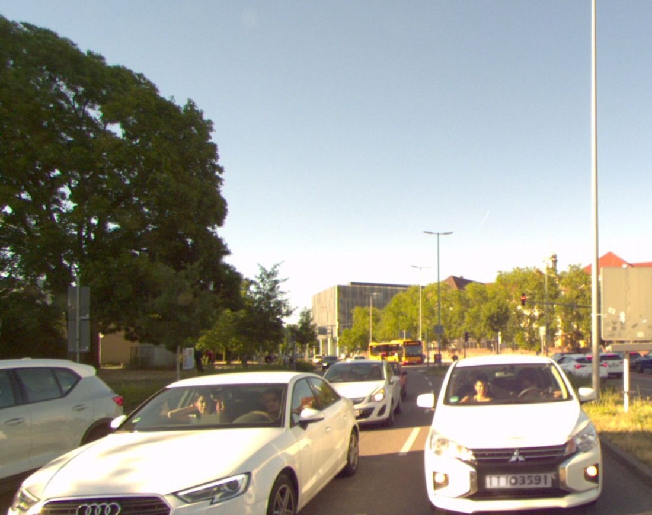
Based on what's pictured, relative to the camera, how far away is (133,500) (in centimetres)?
391

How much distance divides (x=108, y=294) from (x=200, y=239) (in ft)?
17.3

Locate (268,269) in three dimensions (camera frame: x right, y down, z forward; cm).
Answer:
(-293, 87, 3600)

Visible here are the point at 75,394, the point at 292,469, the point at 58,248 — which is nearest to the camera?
the point at 292,469

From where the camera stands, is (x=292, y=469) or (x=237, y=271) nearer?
(x=292, y=469)

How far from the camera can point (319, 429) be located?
17.8 ft

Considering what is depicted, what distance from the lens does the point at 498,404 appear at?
271 inches

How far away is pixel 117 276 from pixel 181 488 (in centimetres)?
2868

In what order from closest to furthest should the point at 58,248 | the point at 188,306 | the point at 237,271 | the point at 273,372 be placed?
the point at 188,306
the point at 58,248
the point at 273,372
the point at 237,271

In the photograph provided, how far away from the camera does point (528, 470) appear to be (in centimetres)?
397

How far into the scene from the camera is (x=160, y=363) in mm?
49517

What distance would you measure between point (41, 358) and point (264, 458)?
43.2m

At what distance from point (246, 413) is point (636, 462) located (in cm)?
498

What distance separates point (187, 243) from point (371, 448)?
1042 inches

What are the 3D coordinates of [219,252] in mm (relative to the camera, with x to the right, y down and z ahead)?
(-5687, -36, 36501)

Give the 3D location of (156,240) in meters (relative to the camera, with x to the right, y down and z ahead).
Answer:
(-8.66, -0.57, 35.33)

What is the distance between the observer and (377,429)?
1165 centimetres

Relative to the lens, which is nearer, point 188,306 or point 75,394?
point 75,394

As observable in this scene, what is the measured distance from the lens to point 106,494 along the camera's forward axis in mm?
4065

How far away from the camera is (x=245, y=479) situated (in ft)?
13.5

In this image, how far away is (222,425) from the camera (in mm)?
6122

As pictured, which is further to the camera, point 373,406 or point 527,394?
point 373,406

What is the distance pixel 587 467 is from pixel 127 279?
2953 centimetres
